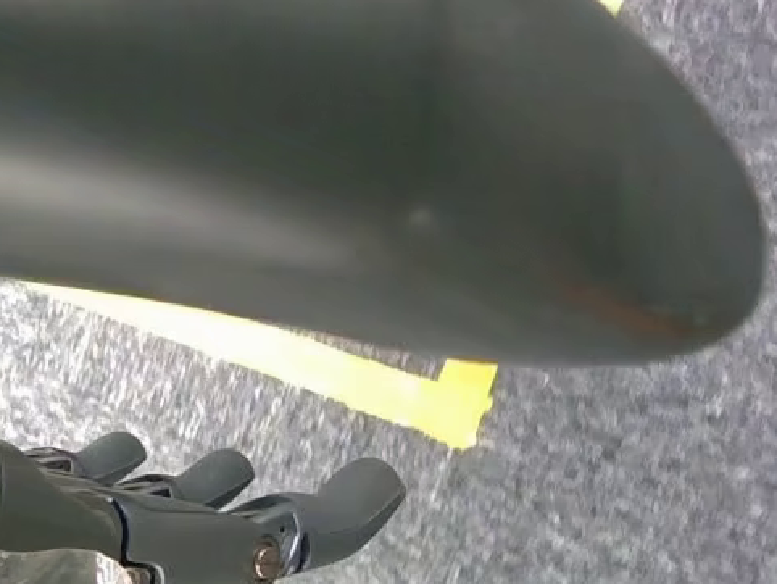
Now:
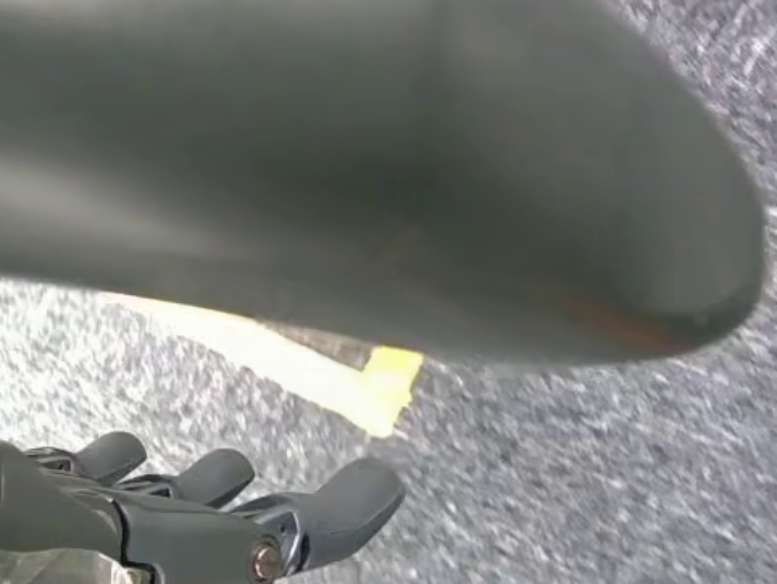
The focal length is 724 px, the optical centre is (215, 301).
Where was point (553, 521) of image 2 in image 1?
[675, 523]
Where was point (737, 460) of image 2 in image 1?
out of view
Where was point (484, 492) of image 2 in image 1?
[590, 498]
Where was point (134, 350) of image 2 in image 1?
[183, 384]
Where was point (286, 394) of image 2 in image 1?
[353, 413]
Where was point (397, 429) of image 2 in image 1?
[481, 438]
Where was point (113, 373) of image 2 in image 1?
[162, 411]
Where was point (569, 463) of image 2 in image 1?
[684, 455]
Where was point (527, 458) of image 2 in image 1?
[635, 455]
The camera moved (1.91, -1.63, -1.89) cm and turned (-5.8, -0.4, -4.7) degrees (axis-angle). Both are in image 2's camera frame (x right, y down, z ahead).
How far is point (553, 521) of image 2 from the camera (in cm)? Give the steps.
In image 1: (675, 523)
Lens distortion: small
With the camera's turn undone = (675, 523) rotated by (5.8, 0.4, 4.7) degrees = (653, 482)
Disparity in x = 653 − 553 = 100 px
Pixels from centre = 653 − 215 = 438 px
Depth = (focal length × move right − pixels from centre × move ahead) / disparity = (724 × 1.91 − 438 × (-1.89)) / 100 = (1382.84 − (-827.82)) / 100 = 2210.66 / 100 = 22.1 cm
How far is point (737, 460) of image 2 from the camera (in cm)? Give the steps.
In image 1: out of view, so can't triangulate
Depth by eye ≈ 19.8 cm
